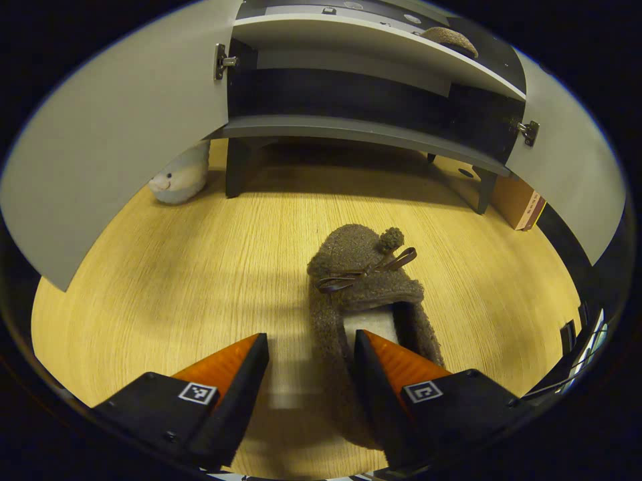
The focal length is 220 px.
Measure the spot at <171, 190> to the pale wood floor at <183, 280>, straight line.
The distance is about 6.9 inches.

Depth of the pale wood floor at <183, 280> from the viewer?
It's about 7.8 inches away.

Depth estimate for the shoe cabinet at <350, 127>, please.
About 9.2 inches.

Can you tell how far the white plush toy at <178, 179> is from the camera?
I'd say 10.1 inches.

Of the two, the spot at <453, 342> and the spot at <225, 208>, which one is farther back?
The spot at <225, 208> is deeper.

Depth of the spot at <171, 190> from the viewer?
Roughly 10.4 inches from the viewpoint.

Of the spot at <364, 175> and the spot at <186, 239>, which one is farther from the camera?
The spot at <364, 175>, I'd say.

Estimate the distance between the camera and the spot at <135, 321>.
Maybe 5.8 inches.

